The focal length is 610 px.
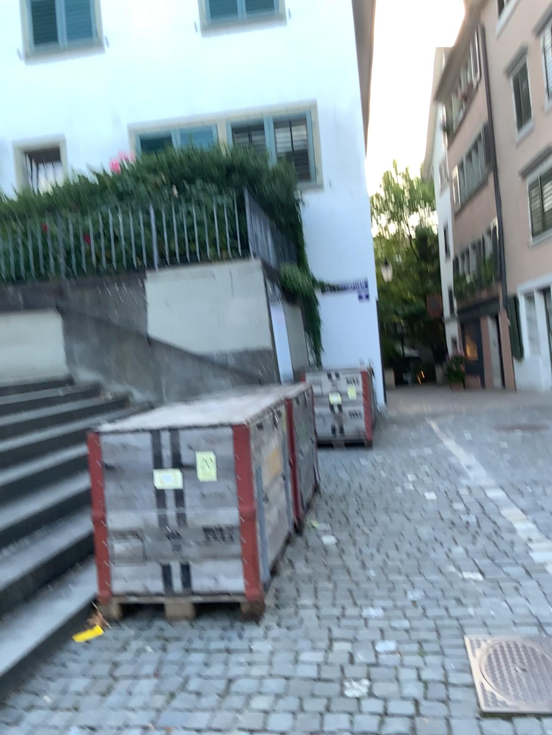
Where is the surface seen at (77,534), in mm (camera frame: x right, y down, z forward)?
(-1166, 1034, 3609)

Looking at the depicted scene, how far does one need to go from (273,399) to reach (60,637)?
171 cm

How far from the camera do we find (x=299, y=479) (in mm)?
4277

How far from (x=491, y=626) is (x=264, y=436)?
1.50 metres

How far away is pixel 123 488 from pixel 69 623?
66 cm

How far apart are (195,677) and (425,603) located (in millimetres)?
1123

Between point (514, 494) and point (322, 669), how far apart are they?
2.62 m

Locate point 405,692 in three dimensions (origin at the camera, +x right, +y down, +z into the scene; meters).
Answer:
(0.47, 1.20, 2.19)

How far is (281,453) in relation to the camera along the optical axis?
382 cm

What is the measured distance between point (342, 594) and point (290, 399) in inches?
56.6

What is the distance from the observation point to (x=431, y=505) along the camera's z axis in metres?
4.33

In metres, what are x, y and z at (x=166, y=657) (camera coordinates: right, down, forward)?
(-0.45, 1.24, 2.53)

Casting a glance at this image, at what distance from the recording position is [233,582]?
2879 millimetres

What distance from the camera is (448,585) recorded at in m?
3.01

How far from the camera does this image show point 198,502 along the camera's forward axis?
2.90 m

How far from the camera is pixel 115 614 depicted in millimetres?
2949

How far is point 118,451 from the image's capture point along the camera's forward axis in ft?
9.72

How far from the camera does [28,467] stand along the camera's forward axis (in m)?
4.30
